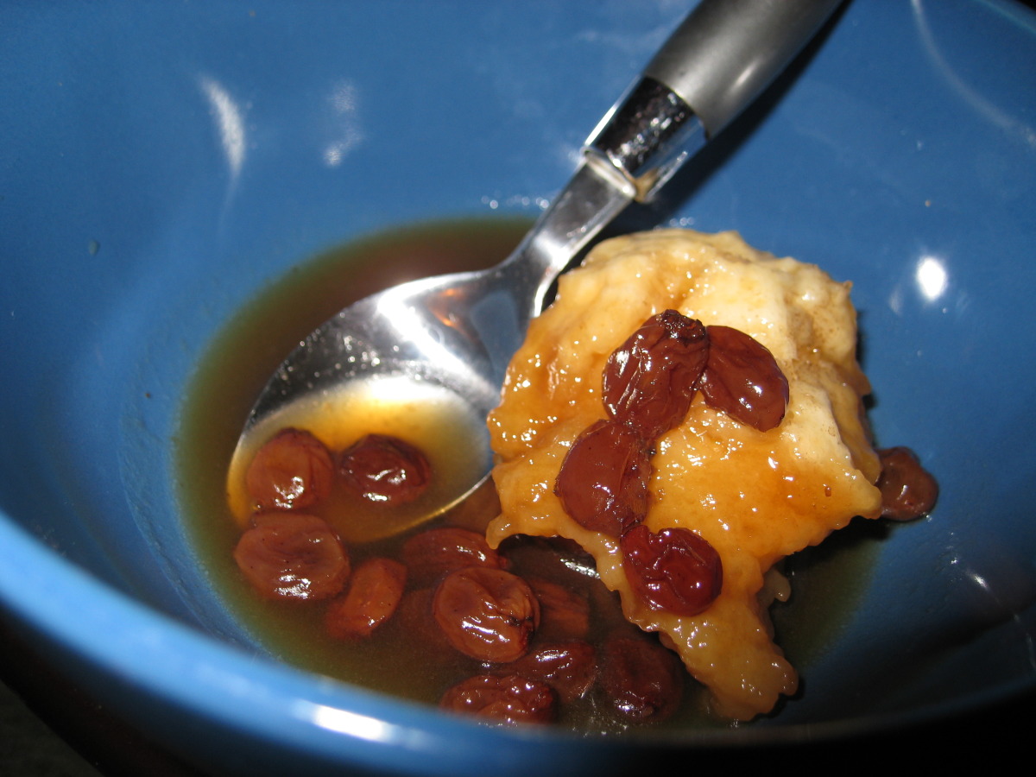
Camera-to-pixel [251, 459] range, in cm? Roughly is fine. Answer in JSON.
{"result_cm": 16}

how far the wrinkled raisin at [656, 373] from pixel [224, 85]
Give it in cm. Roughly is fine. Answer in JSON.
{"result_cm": 9}

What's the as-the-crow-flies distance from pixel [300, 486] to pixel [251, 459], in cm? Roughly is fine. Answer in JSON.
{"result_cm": 1}

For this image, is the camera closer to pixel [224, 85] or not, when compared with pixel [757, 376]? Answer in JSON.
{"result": false}

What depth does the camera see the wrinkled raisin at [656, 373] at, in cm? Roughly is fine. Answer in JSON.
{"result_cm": 14}

